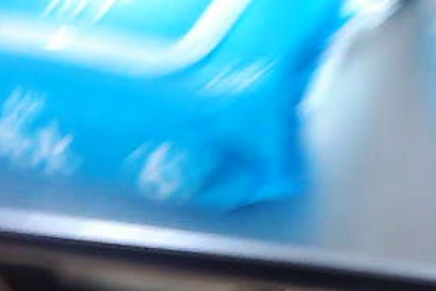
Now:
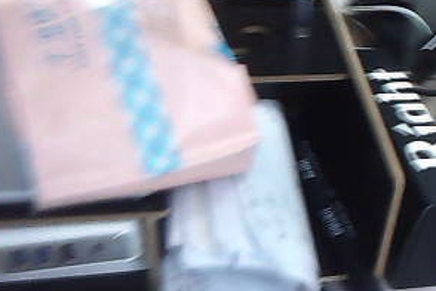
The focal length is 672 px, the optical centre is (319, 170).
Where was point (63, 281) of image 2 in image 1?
out of view
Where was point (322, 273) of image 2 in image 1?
out of view
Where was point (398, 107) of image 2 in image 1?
out of view
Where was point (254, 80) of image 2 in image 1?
out of view
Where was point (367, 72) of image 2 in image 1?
out of view
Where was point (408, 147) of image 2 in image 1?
out of view
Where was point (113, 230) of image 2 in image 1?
out of view
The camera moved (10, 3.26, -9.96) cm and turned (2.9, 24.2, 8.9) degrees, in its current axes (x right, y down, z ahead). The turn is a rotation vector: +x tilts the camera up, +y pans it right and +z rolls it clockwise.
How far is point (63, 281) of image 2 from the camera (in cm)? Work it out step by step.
In image 1: out of view, so can't triangulate
Depth ≈ 36.5 cm
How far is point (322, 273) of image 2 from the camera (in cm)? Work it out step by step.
In image 1: out of view, so can't triangulate
Depth ≈ 39.5 cm
